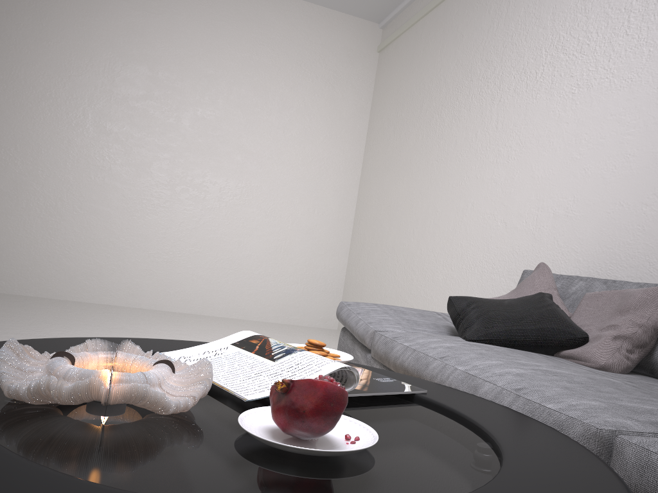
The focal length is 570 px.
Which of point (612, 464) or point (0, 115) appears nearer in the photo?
point (612, 464)

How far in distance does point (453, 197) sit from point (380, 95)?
212 centimetres

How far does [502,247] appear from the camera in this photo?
3.36 meters

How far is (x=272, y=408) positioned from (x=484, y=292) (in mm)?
2952

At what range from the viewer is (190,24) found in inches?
209

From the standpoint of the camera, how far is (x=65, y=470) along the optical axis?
490 millimetres

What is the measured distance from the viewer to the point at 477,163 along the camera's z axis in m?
3.77

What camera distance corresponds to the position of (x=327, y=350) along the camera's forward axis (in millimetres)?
1175

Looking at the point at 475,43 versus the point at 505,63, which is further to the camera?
the point at 475,43

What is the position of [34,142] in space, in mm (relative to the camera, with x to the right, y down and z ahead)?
(-2726, -896, 4888)

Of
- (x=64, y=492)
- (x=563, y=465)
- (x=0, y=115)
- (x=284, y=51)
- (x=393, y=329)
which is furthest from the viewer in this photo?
(x=284, y=51)

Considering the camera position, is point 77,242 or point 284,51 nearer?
point 77,242

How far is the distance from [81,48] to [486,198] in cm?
379

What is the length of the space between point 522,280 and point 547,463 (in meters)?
2.03

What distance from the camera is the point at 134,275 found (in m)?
5.18

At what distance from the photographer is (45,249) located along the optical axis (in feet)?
16.2

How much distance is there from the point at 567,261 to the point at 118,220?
3925 mm

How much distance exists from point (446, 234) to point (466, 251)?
32 cm

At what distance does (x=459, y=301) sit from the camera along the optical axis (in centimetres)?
213

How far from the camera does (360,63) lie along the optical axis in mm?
5882

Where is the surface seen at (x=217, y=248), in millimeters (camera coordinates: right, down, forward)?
(-1279, 15, 5425)

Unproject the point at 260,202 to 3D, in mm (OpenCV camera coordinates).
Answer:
(-891, -436, 5557)

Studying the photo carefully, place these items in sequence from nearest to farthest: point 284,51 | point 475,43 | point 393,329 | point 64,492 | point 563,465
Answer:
1. point 64,492
2. point 563,465
3. point 393,329
4. point 475,43
5. point 284,51
